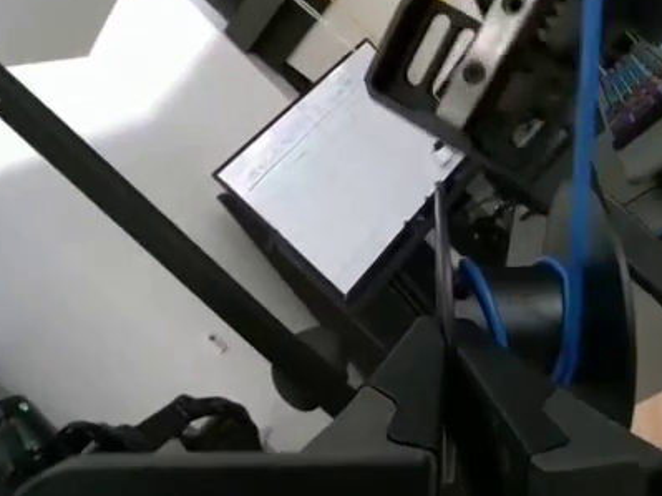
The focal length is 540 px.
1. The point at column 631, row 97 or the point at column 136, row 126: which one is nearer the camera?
the point at column 631, row 97
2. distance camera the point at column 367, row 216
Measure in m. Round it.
~2.8 m
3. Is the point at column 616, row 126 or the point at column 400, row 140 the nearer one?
the point at column 616, row 126
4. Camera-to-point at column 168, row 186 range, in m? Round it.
~3.1 m
